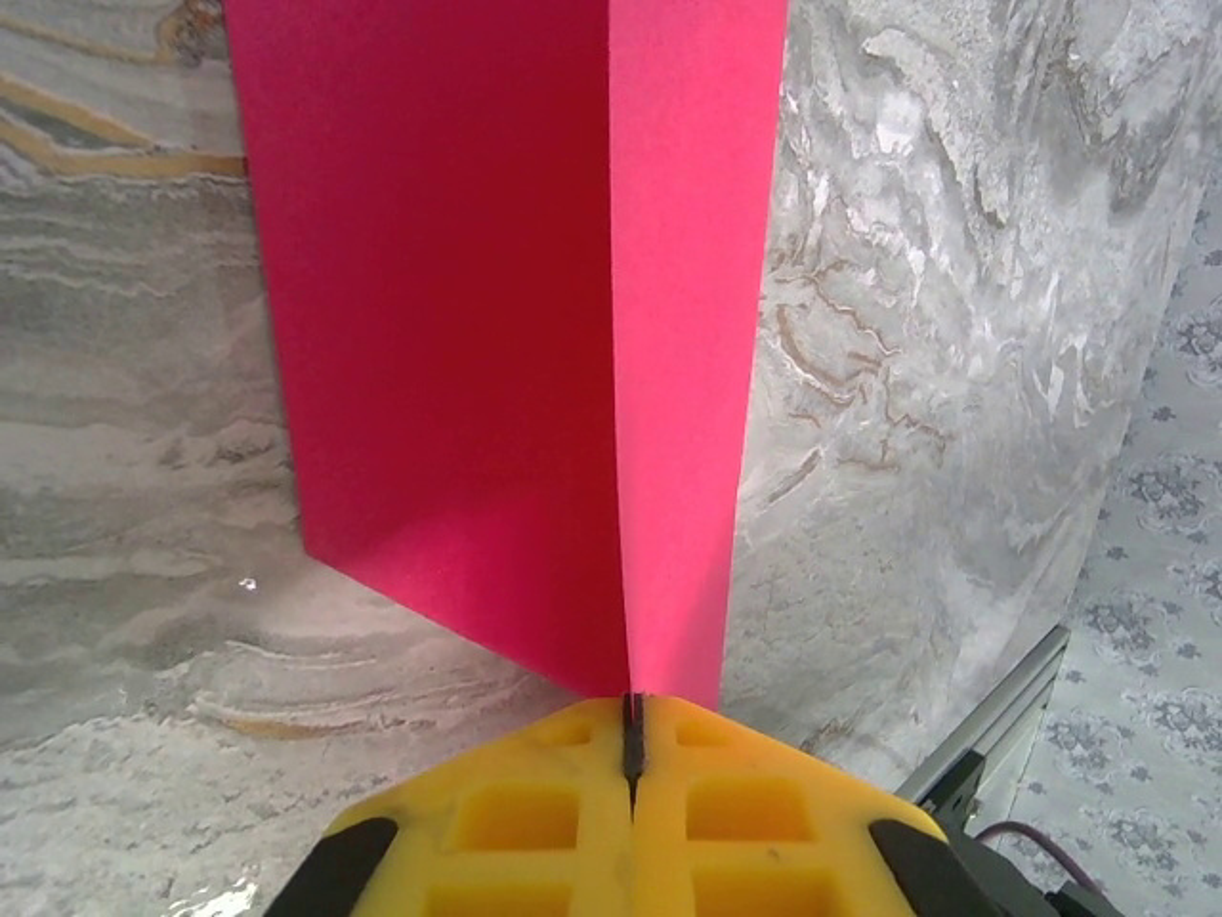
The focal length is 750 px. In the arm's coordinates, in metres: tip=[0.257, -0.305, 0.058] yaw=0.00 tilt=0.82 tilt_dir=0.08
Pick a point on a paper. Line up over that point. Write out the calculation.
Paper: pixel (510, 234)
Spot straight below the gripper: (424, 602)
Error right in the image: about -0.008 m (measured in the arm's xy plane; from this camera angle, the point appears right of the landing spot)
Error up in the image: about 0.061 m
Image right, in the arm's axes = (cos(yaw), sin(yaw)) = (cos(0.00), sin(0.00)) = (1.000, 0.000)
Image up, in the arm's axes = (-sin(yaw), cos(yaw)) = (0.000, 1.000)
Move = error right * image right + error up * image up = -0.008 * (1.000, 0.000) + 0.061 * (0.000, 1.000) = (-0.008, 0.061) m
Goal = tip + move = (0.257, -0.305) + (-0.008, 0.061) = (0.249, -0.244) m
Distance to move = sqrt((-0.008)^2 + 0.061^2) = 0.062 m
Lined up before moving (within 0.02 m)? 0.062 >= 0.02, so no
